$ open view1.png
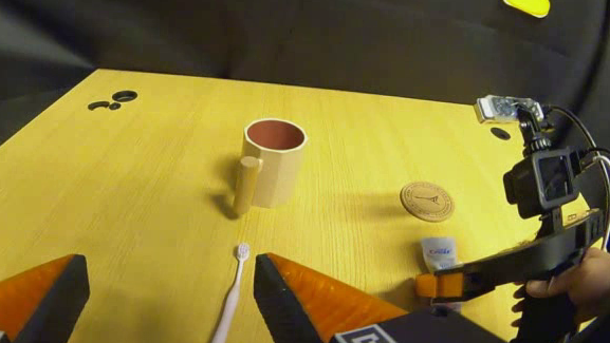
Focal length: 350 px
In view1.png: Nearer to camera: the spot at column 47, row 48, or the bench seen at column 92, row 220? the bench seen at column 92, row 220
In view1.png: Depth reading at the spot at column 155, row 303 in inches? 11.4 in
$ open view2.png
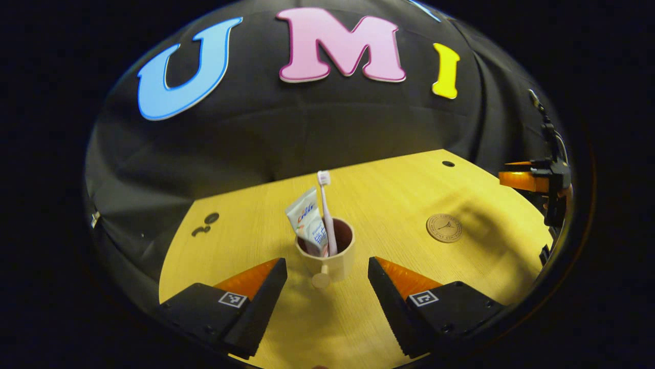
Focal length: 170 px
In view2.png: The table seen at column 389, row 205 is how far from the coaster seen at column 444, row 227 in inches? 5.8 in
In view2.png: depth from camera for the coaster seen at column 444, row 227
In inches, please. 10.8 in
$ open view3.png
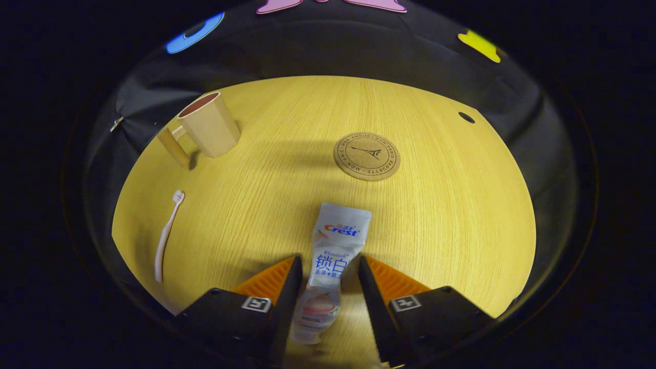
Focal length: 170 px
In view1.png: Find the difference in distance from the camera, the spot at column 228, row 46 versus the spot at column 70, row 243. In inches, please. 12.7 in
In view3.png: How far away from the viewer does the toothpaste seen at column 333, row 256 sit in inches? 5.1 in
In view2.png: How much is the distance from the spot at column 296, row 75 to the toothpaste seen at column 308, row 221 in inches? 13.9 in
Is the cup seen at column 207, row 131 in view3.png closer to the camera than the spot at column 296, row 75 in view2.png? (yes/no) yes
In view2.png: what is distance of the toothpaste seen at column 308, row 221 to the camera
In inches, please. 7.0 in
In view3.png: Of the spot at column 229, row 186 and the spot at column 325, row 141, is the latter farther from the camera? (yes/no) yes
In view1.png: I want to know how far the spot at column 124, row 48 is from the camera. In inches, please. 23.3 in
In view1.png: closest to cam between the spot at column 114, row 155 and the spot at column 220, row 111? the spot at column 114, row 155
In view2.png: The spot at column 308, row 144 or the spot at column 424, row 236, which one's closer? the spot at column 424, row 236
